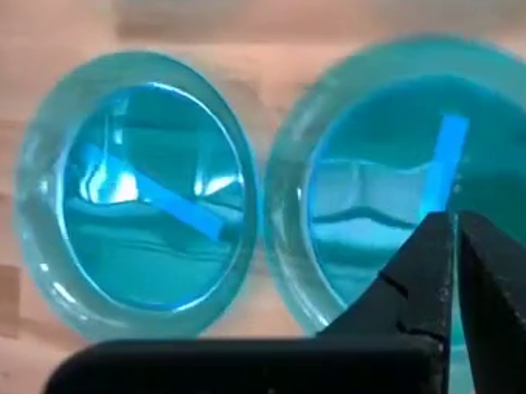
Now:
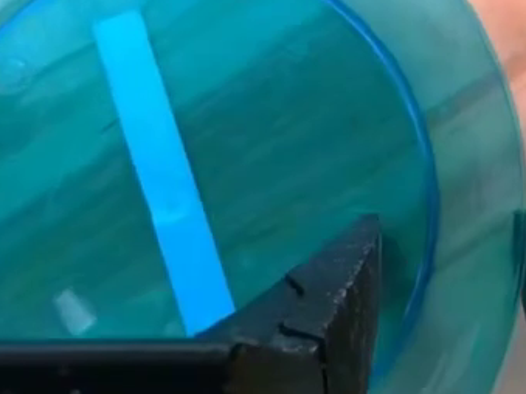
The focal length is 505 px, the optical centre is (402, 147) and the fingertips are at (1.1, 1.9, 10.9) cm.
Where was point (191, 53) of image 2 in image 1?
[476, 157]
